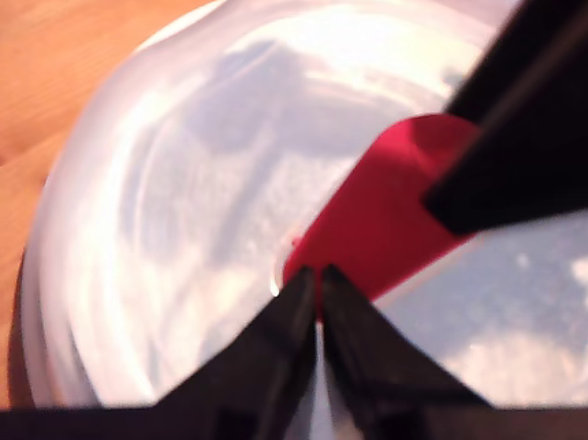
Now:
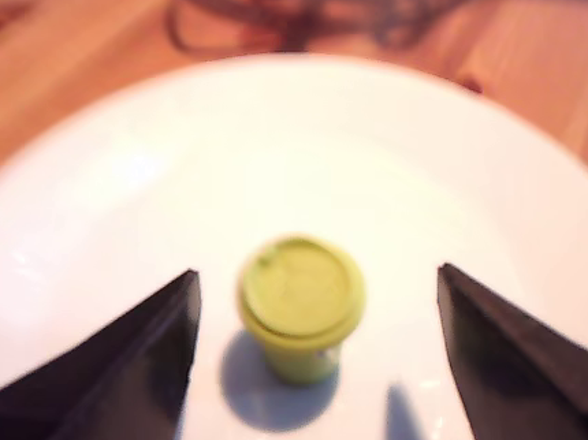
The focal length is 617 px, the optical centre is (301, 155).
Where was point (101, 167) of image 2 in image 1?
[252, 32]
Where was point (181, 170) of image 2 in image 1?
[313, 55]
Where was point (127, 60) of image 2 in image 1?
out of view
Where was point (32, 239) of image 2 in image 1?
[189, 73]
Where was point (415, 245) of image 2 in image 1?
hidden
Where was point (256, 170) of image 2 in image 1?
[373, 76]
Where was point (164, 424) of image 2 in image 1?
on the gripper
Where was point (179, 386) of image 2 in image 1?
on the gripper
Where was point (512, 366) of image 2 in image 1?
on the gripper
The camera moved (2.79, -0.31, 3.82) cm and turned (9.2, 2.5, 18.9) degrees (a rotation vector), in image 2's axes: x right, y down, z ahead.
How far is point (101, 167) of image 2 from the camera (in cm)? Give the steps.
In image 1: (252, 32)
Lens distortion: small
Without the rotation = (252, 32) rotated by (-9.2, -2.5, -18.9) degrees = (205, 157)
Parallax in x = 205 - 101 = 104 px
Pixels from centre = 205 - 301 = -96 px
Depth = (focal length * move right - pixels from centre * move ahead) / parallax = (617 * 2.79 - (-96) * 3.82) / 104 = (1721.43 - (-366.72)) / 104 = 2088.15 / 104 = 20.1 cm
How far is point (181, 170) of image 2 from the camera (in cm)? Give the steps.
In image 1: (313, 55)
Lens distortion: small
Without the rotation = (313, 55) rotated by (-9.2, -2.5, -18.9) degrees = (270, 159)
Parallax in x = 270 - 181 = 89 px
Pixels from centre = 270 - 301 = -31 px
Depth = (focal length * move right - pixels from centre * move ahead) / parallax = (617 * 2.79 - (-31) * 3.82) / 89 = (1721.43 - (-118.42)) / 89 = 1839.85 / 89 = 20.7 cm
